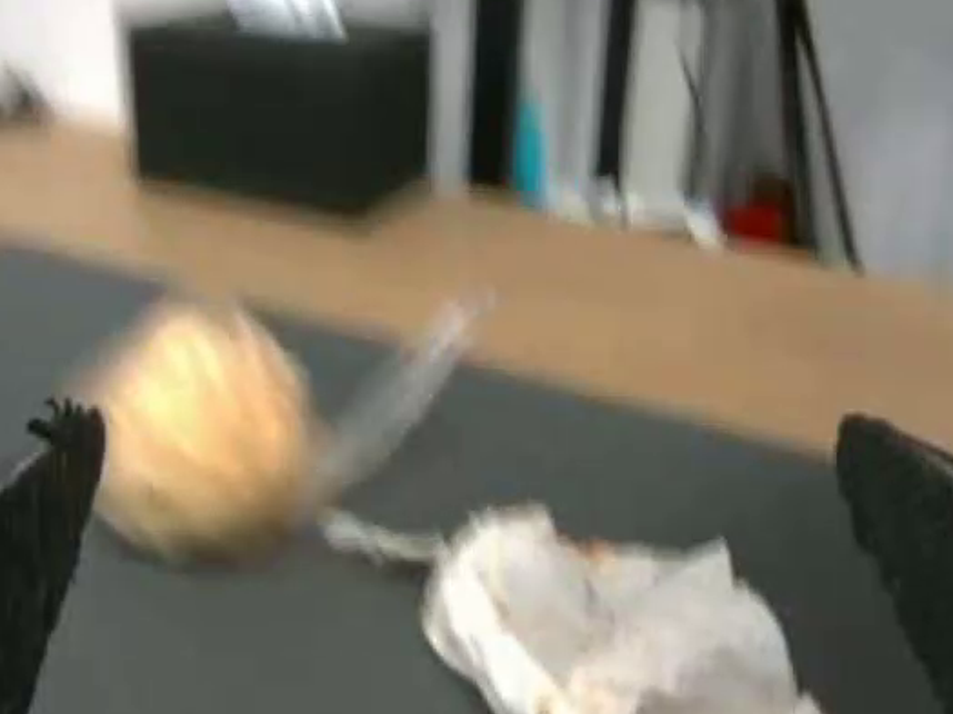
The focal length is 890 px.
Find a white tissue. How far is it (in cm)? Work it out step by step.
Position in the image: (633, 658)
Endpoints: (425, 619), (803, 693)
Span in the image = sqrt((803 - 425)^2 + (693 - 619)^2) = 385 px
Real span ≈ 11.2 cm
Distance = focal length * real span / span in the image = 890 * 11.2 / 385 = 25.9 cm
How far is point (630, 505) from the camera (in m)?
0.356
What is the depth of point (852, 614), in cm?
30.8
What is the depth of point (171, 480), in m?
0.297
